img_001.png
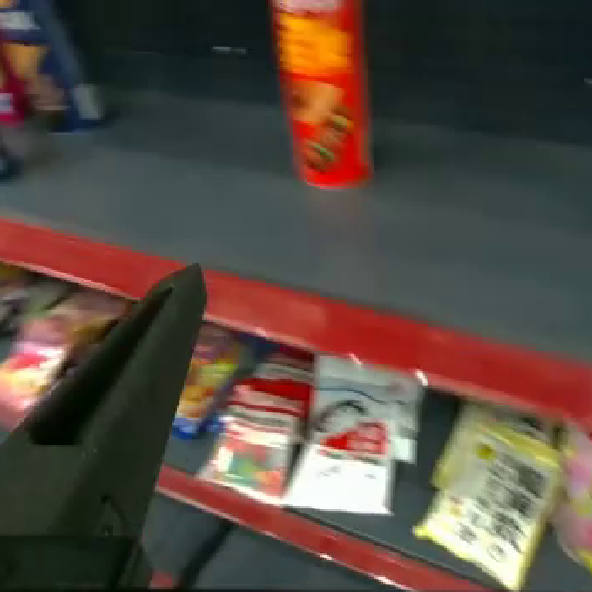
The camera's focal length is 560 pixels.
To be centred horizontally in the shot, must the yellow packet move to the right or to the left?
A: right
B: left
B
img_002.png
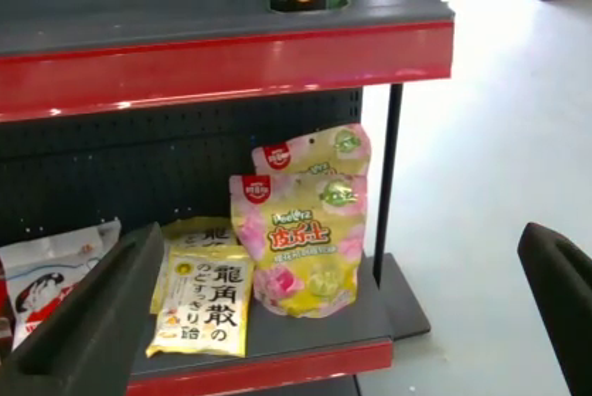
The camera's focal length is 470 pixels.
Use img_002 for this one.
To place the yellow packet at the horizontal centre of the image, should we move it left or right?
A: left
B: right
B
